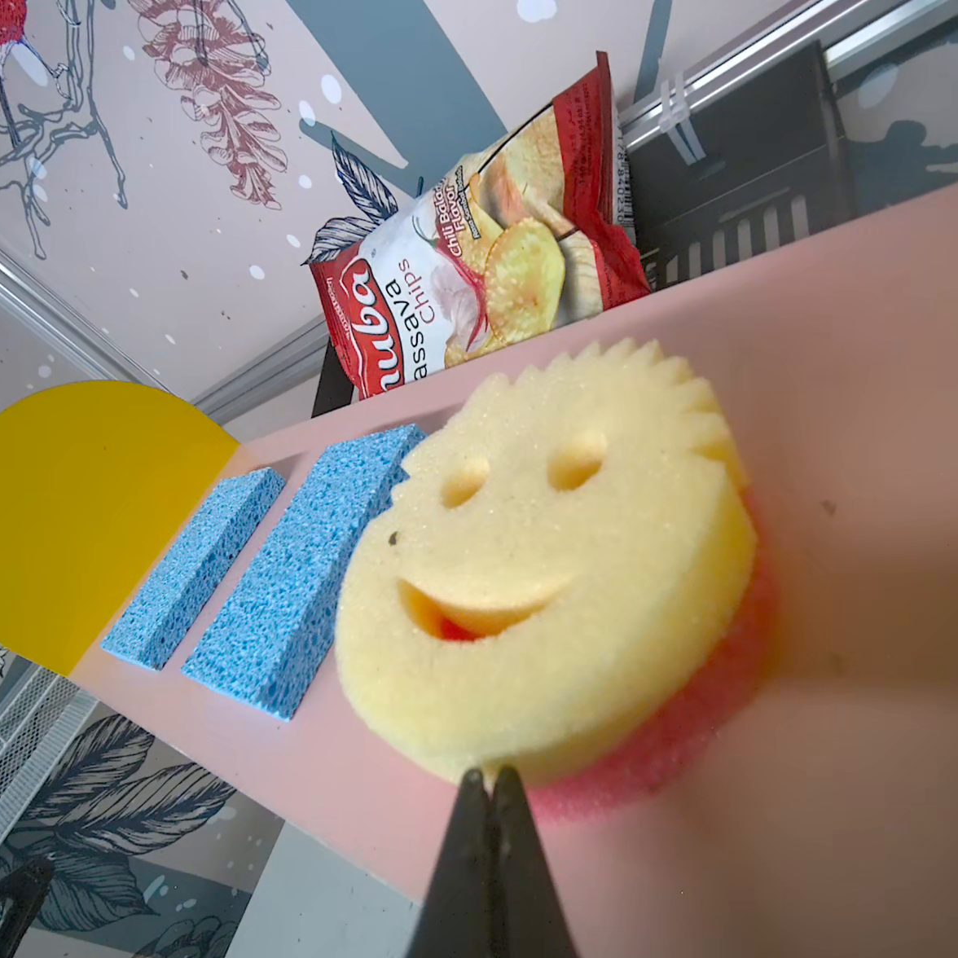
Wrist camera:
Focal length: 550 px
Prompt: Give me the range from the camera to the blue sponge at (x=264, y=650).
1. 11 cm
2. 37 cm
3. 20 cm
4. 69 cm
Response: 3

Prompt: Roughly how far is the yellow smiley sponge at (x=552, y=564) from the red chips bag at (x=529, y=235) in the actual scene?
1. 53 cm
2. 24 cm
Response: 2

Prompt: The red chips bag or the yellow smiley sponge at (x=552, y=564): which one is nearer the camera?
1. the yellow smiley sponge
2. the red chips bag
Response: 1

